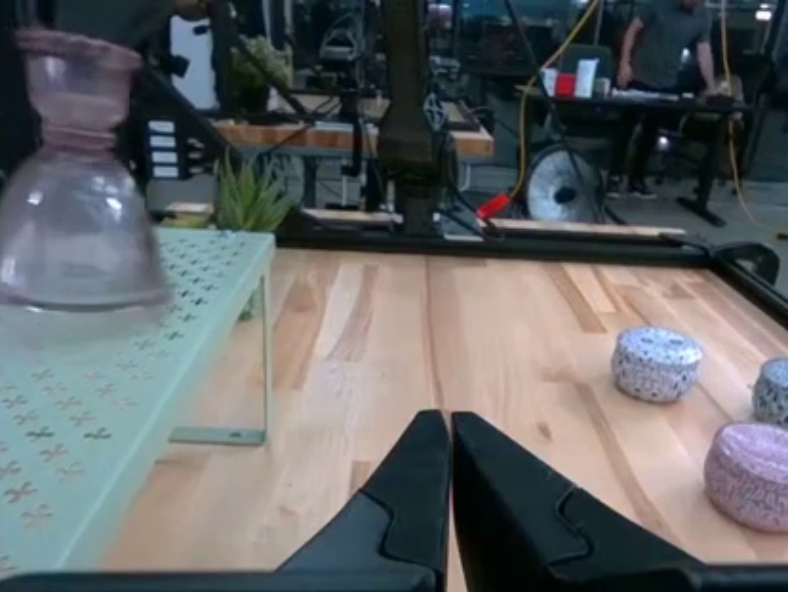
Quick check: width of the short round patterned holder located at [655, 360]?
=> 6.0 cm
